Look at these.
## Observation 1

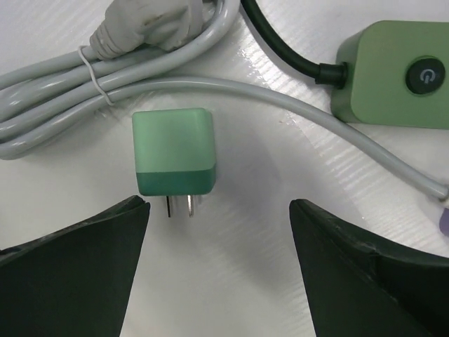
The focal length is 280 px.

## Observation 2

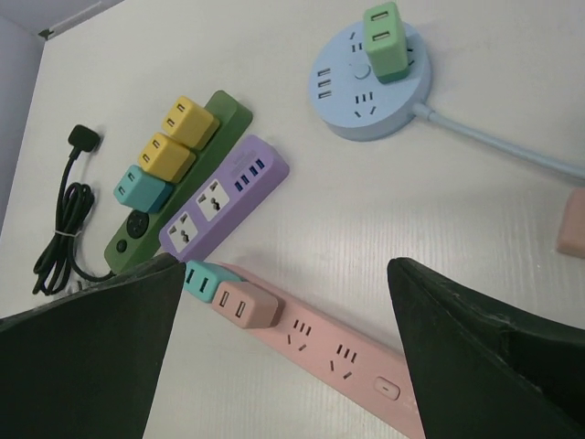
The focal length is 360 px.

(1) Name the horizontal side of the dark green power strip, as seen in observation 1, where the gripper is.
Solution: left
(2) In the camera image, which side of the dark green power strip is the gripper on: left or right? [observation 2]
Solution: right
